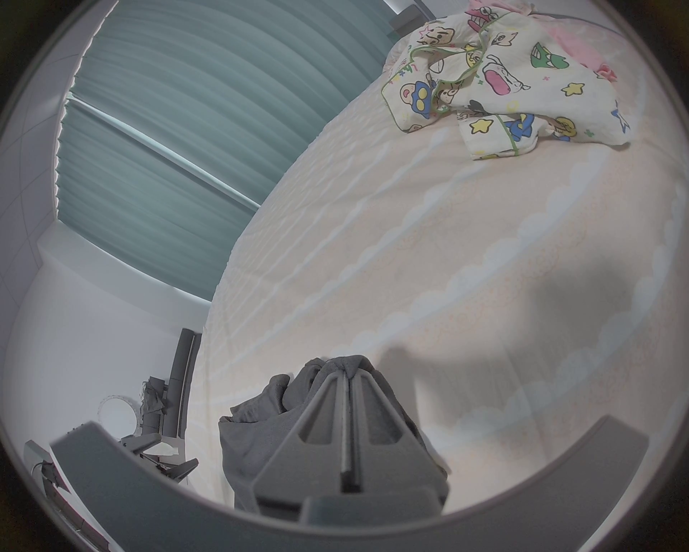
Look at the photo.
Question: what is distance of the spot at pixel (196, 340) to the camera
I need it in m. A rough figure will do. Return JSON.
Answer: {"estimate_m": 1.77}

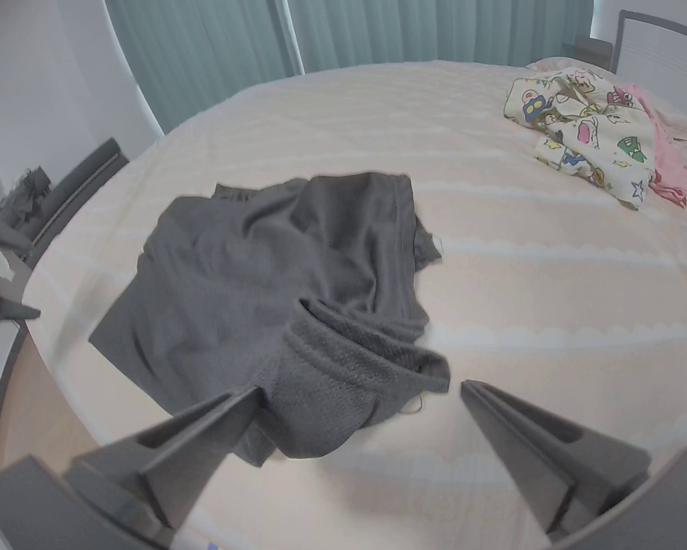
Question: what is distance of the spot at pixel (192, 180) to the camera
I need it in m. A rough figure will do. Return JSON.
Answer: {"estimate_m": 0.36}

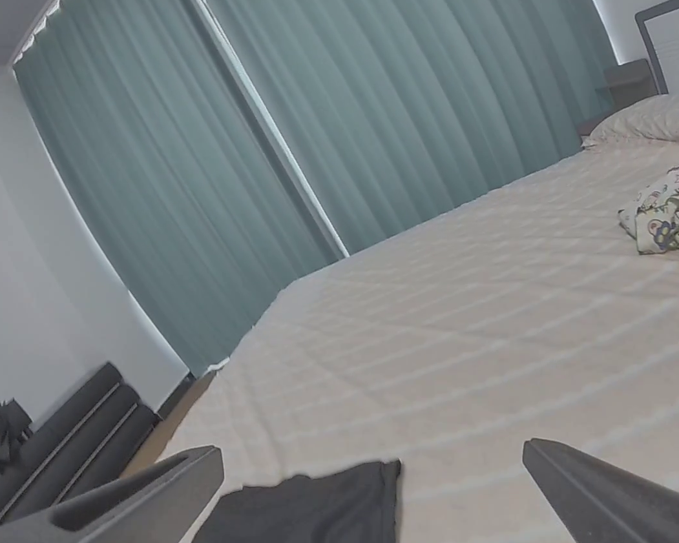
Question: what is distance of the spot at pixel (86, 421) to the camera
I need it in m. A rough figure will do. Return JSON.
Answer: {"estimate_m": 1.63}

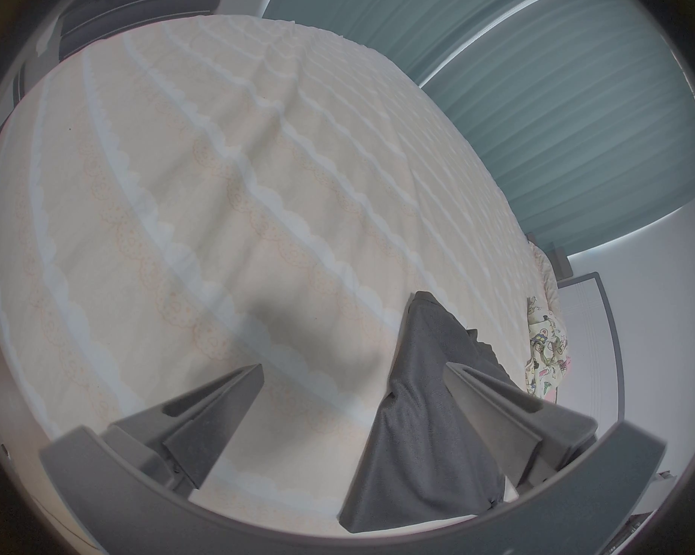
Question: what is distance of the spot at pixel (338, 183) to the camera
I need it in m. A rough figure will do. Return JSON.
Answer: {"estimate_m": 0.18}

